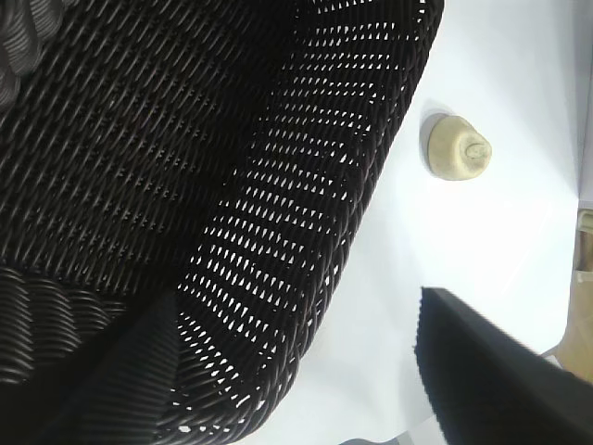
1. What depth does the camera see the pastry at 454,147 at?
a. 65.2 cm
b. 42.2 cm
b
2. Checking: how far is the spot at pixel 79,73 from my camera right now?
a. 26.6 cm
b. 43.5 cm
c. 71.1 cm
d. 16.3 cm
a
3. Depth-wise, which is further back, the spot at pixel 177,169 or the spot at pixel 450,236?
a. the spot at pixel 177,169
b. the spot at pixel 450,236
b
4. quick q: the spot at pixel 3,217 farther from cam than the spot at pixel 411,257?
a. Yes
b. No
b
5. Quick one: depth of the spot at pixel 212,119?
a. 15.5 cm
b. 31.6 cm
b
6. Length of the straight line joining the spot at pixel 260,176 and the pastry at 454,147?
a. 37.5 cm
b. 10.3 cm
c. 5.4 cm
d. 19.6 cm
d
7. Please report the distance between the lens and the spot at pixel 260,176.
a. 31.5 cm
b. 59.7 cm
a
